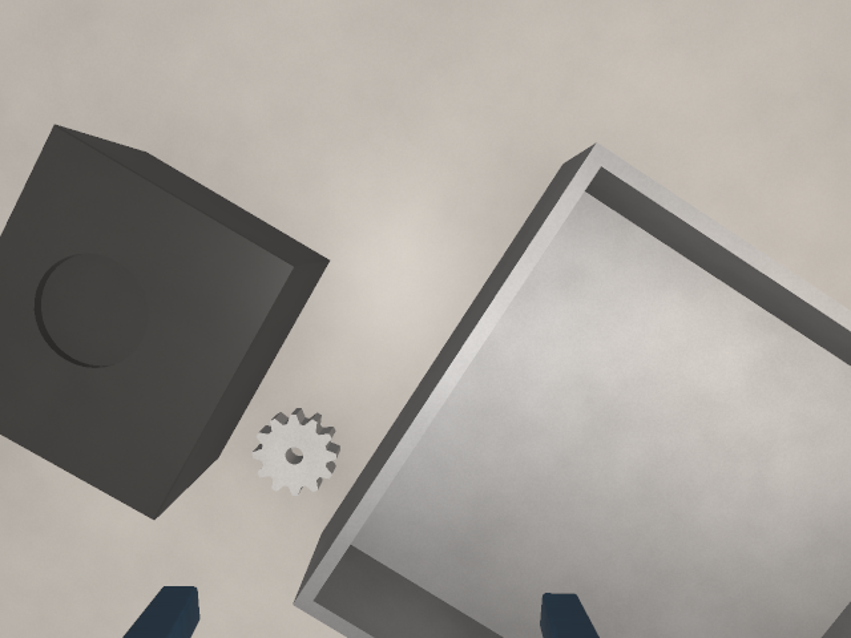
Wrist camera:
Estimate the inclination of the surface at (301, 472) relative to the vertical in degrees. About 90 deg.
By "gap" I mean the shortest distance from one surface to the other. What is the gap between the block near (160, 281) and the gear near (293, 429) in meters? About 0.010 meters.
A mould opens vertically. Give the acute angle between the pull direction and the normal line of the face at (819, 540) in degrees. About 0 deg.
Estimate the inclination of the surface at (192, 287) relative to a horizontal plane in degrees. About 0 deg.
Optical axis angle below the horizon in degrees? About 82 deg.
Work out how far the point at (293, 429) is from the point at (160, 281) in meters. About 0.085 meters.
